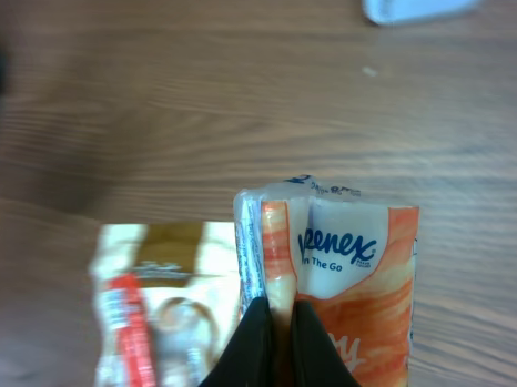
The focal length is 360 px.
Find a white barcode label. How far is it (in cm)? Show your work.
Pixel: (113, 296)
Edge pixels: (112, 290), (116, 328)
Span in pixels = √((116 - 112)² + (328 - 290)²) = 38 px
Real span ≈ 3.2 cm
Depth = focal length · real span / span in pixels = 360 · 3.2 / 38 = 30.3 cm
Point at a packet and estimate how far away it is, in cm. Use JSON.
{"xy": [327, 242], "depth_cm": 9.4}
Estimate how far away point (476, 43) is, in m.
0.29
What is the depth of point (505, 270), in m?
0.26
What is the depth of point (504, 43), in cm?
28.9
